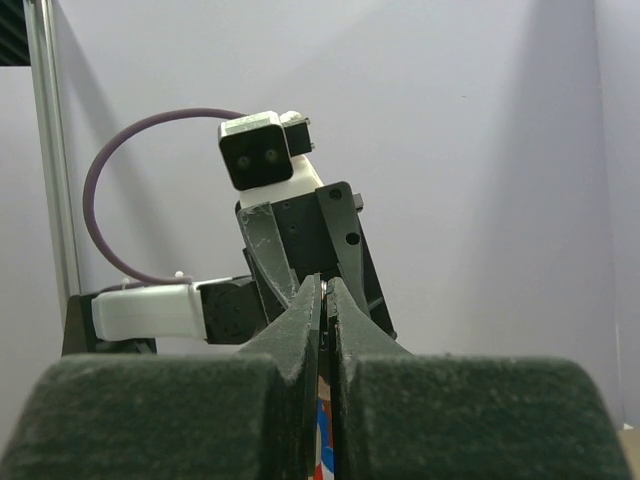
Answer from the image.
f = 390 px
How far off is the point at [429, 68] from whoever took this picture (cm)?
Looks like 73 centimetres.
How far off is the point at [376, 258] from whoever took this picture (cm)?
Looks like 75 centimetres.
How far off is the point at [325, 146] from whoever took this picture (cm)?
Looks like 72 centimetres.
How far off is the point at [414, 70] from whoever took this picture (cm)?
Looks like 73 centimetres.
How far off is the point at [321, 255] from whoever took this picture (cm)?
Looks like 25 centimetres.
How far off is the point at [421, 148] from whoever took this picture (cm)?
Looks like 74 centimetres.
